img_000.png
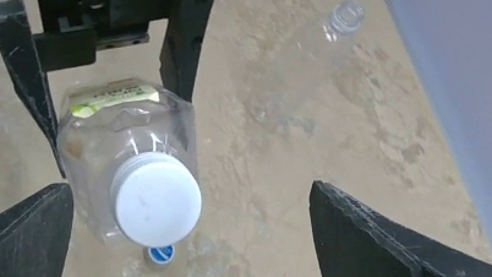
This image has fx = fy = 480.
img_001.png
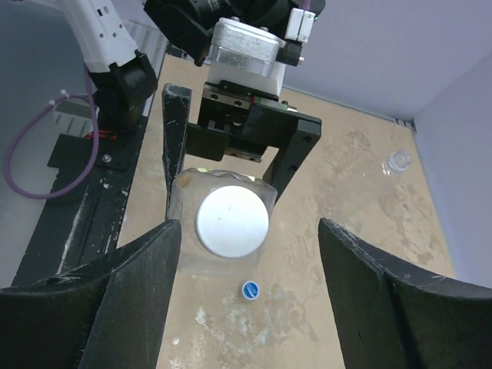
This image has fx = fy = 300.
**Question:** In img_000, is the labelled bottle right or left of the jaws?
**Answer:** left

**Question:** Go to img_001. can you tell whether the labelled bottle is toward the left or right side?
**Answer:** right

